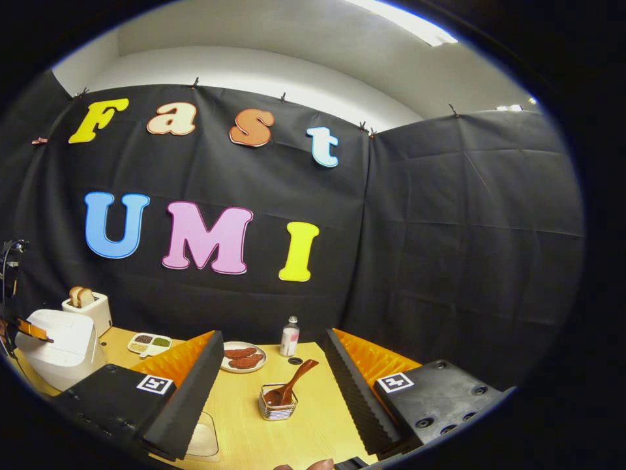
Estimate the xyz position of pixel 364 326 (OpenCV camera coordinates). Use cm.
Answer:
(29.6, 54.0, 98.9)

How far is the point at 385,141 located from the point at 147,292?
5.291 ft

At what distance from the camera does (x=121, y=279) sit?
563 millimetres

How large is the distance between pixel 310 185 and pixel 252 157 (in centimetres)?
31.9

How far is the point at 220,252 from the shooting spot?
779mm

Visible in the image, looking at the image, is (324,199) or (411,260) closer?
(411,260)

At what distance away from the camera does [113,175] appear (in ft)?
1.731

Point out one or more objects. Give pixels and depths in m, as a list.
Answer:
- spoon [284, 391]: 0.334 m

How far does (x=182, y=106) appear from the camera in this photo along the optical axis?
67.0cm

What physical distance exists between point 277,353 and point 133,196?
0.912 meters

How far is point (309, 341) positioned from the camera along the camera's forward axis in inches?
38.93

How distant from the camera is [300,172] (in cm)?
98.7

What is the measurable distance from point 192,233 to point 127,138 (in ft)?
2.005

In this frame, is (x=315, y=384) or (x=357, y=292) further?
(x=357, y=292)

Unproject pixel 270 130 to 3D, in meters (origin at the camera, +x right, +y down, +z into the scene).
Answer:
(-0.185, -0.597, 0.910)

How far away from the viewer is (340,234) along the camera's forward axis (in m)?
1.088

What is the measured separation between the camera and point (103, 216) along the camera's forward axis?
20.24 inches
